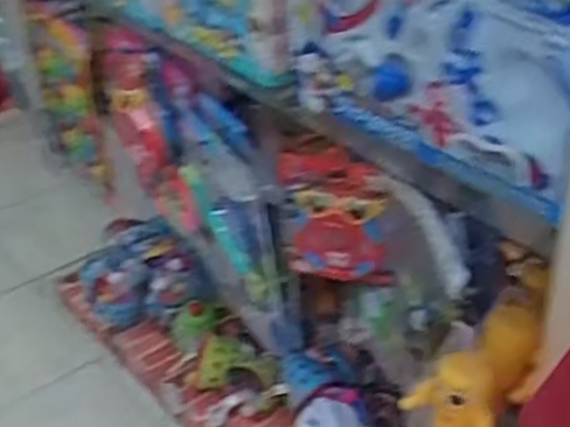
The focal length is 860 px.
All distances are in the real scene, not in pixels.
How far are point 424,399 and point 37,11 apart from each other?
3.454ft

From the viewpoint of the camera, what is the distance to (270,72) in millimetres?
1153

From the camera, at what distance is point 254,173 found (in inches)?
49.93

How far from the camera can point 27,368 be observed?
1931 mm

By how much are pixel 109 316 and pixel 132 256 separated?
15.3 centimetres

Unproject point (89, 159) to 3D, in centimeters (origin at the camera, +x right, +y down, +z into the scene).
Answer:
(-38.8, -10.8, 173.1)

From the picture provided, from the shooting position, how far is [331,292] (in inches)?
66.31

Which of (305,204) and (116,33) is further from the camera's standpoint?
(116,33)

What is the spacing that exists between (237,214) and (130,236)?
31.52 inches

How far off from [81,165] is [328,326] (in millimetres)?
601

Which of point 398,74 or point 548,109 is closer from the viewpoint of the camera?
point 548,109

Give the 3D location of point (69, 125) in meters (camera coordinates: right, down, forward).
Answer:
(-0.435, -0.178, 1.763)

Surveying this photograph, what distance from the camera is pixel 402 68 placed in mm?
931

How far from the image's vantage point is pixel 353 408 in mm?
1522

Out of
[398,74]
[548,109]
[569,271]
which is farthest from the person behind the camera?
[398,74]

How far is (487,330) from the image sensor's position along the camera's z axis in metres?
1.027

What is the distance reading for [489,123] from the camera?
2.876 ft

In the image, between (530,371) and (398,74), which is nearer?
(398,74)

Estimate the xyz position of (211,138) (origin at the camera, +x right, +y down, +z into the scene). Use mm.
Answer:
(-113, -117, 1342)

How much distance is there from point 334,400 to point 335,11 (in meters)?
0.824

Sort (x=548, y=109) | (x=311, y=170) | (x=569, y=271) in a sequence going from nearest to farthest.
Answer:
(x=569, y=271) < (x=548, y=109) < (x=311, y=170)

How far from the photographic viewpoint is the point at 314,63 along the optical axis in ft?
3.369

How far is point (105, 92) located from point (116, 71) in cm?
8.7
